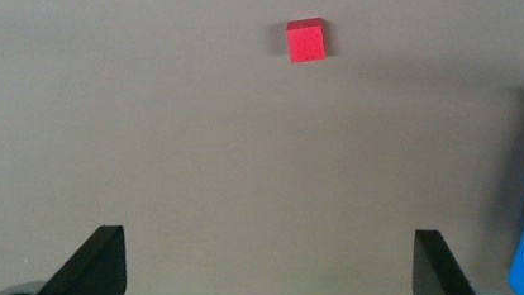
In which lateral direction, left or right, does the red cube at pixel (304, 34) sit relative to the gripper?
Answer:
right
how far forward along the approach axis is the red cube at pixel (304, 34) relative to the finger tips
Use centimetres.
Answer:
32.8
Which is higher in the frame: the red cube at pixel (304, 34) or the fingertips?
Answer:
the red cube at pixel (304, 34)
